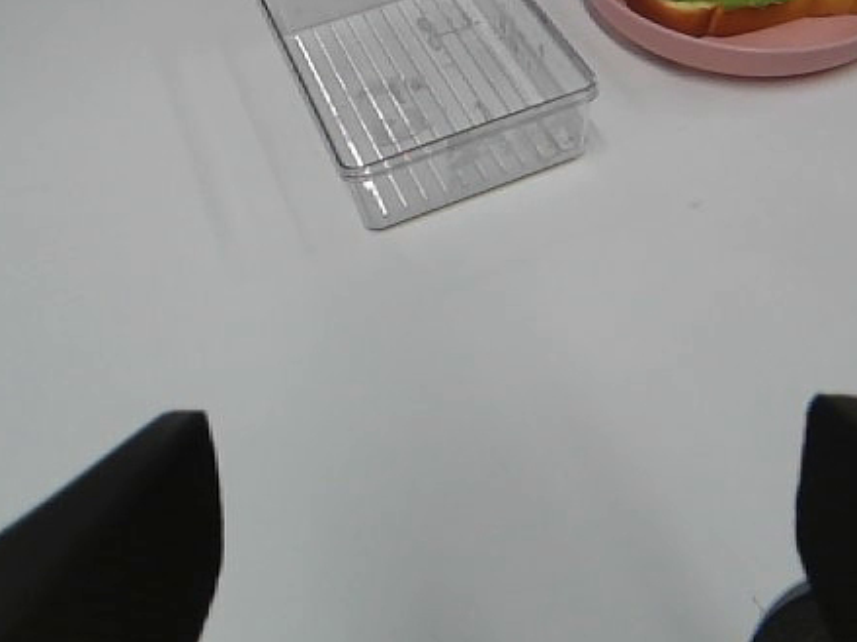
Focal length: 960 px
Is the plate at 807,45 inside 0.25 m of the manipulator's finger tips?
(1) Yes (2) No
2
